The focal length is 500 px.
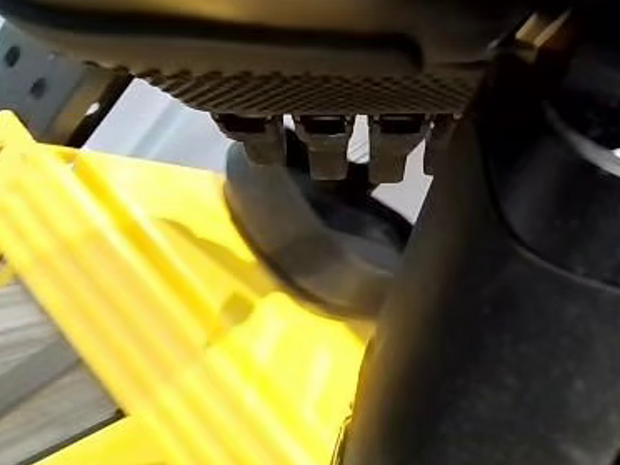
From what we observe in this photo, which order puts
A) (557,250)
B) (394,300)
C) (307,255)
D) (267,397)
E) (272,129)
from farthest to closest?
(307,255), (267,397), (272,129), (394,300), (557,250)

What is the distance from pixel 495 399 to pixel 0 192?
24.2 cm

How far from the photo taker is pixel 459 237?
2.22 inches

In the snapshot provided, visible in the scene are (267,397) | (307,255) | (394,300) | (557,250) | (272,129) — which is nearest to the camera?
(557,250)

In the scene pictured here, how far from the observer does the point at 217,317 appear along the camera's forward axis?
20.7 cm

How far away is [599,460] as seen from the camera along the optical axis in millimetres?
61

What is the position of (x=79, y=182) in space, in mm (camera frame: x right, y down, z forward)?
(-96, -21, 222)

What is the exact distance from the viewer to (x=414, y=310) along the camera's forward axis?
0.212 ft

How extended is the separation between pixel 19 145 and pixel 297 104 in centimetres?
19.3

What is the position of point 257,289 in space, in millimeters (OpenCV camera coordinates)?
(-24, 28, 246)

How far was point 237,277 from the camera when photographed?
0.24 meters

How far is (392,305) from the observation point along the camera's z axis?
72 millimetres

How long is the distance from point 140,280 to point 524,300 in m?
0.17

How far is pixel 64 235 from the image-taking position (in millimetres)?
221

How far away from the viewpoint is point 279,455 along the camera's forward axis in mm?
185

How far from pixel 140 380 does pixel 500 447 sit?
171 millimetres

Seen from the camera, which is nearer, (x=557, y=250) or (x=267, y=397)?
(x=557, y=250)

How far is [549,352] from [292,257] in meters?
0.23

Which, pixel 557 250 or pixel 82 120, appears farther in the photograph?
pixel 82 120

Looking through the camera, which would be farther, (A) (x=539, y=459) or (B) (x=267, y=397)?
(B) (x=267, y=397)

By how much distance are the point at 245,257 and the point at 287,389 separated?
80 mm

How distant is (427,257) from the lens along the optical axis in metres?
0.06

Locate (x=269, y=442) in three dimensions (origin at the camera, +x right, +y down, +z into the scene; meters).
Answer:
(-0.014, 0.076, 0.186)
